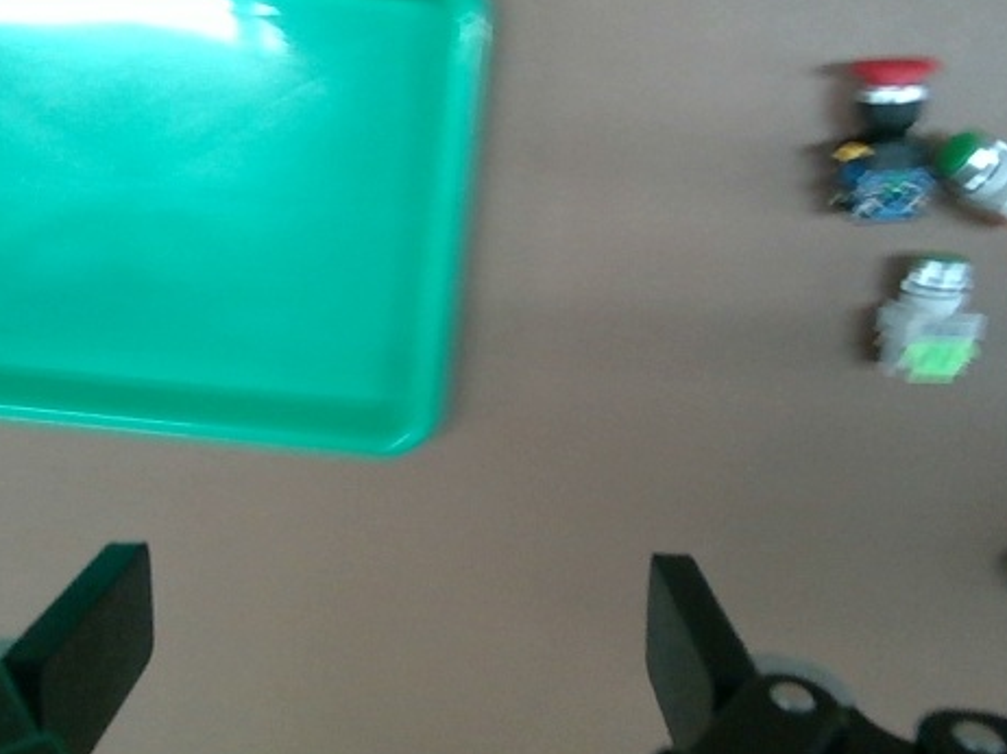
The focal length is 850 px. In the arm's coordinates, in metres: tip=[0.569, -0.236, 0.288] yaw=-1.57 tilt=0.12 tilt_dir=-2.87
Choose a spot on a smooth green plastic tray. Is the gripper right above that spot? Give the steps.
Smooth green plastic tray: pixel (114, 173)
Going straight down, the gripper lands at: (416, 296)
Gap right in the picture ≈ -0.152 m
Gap up in the picture ≈ 0.066 m
Picture right, in the arm's axes = (cos(yaw), sin(yaw)) = (cos(-1.57), sin(-1.57)) = (0.001, -1.000)
Picture up, in the arm's axes = (-sin(yaw), cos(yaw)) = (1.000, 0.001)
Move = gap right * picture right + gap up * picture up = -0.152 * (0.001, -1.000) + 0.066 * (1.000, 0.001) = (0.066, 0.152) m
Target = tip + move = (0.569, -0.236) + (0.066, 0.152) = (0.635, -0.084) m
Distance to move = sqrt(0.066^2 + 0.152^2) = 0.166 m
Lined up (within 0.02 m)? 0.166 >= 0.02, so no
